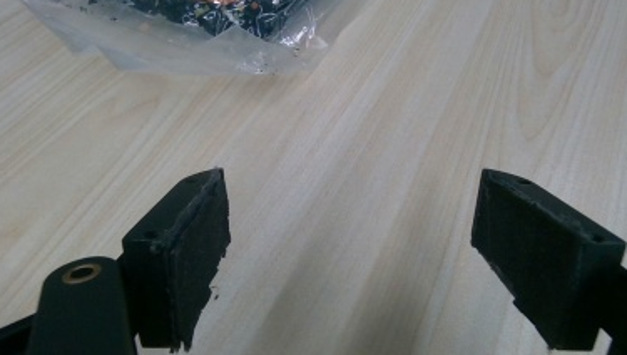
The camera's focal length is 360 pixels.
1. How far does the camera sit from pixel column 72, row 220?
around 15.1 cm
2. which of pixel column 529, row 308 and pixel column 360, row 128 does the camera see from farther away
pixel column 360, row 128
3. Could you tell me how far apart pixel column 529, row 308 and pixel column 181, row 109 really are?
around 16.3 cm
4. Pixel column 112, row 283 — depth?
around 6.2 cm
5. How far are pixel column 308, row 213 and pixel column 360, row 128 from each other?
around 4.8 cm
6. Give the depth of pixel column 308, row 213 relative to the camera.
around 14.6 cm
